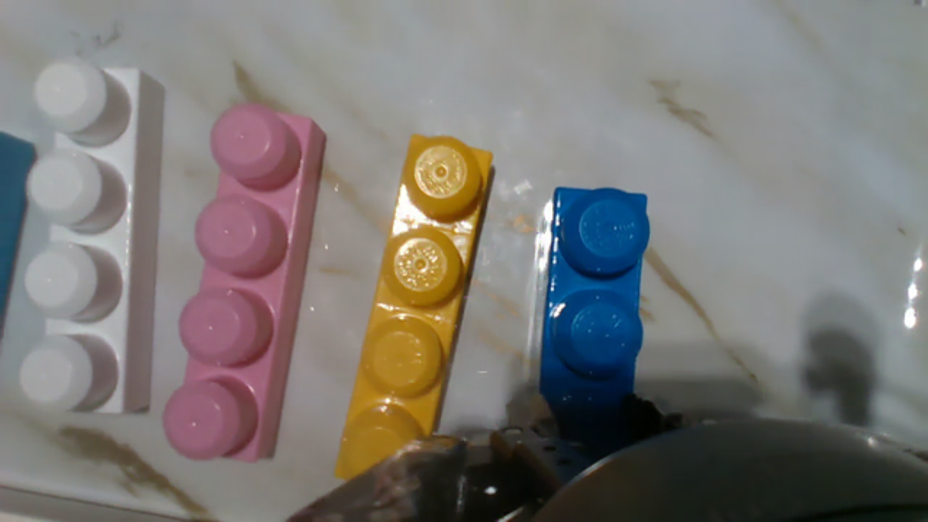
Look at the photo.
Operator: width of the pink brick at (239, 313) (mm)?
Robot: about 35 mm
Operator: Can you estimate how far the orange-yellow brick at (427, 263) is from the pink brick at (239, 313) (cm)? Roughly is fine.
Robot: about 7 cm
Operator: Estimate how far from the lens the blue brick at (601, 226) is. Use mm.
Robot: about 194 mm
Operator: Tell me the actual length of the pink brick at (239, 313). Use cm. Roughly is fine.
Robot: about 12 cm
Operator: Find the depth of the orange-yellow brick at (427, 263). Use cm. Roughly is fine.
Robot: about 22 cm
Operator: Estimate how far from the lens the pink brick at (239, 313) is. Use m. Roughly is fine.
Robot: about 0.22 m
